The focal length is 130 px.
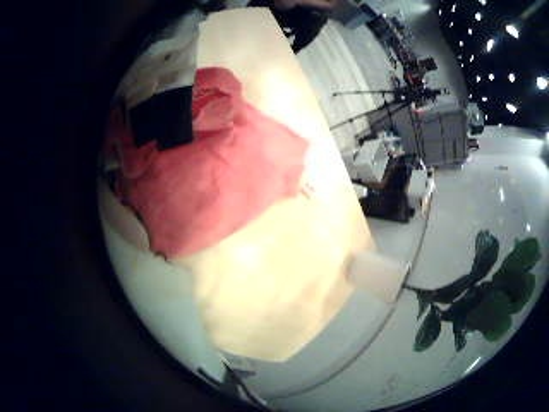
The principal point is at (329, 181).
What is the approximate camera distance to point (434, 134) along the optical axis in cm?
136.2

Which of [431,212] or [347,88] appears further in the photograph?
[347,88]

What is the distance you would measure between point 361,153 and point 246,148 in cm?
125.6

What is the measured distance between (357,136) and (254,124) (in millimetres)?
1624

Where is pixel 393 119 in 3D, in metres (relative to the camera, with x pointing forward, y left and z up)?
(1.611, -0.921, 0.888)

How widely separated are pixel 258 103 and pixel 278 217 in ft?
0.84

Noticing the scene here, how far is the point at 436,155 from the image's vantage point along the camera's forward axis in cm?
148.3

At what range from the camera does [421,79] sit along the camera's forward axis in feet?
8.85

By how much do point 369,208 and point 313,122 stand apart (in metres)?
1.30

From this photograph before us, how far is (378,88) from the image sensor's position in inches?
90.53

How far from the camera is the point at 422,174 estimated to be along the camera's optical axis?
1.02m

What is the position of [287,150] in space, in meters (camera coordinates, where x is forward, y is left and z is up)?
(0.273, 0.093, 0.069)

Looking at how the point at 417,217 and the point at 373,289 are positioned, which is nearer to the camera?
the point at 373,289

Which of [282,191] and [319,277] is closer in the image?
[282,191]

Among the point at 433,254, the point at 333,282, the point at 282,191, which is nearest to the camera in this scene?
the point at 282,191

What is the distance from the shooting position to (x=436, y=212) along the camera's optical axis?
104.8 cm

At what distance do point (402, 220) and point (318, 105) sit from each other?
127.3cm

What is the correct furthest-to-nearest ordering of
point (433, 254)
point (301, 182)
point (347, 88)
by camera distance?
point (347, 88), point (433, 254), point (301, 182)

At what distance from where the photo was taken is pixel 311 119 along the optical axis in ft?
1.08

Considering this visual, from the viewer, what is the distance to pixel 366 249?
53.2cm

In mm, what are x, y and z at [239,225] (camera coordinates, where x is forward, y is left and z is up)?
(200, 166, -82)

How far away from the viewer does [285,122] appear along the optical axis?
0.914 ft

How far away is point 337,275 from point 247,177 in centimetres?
43.8
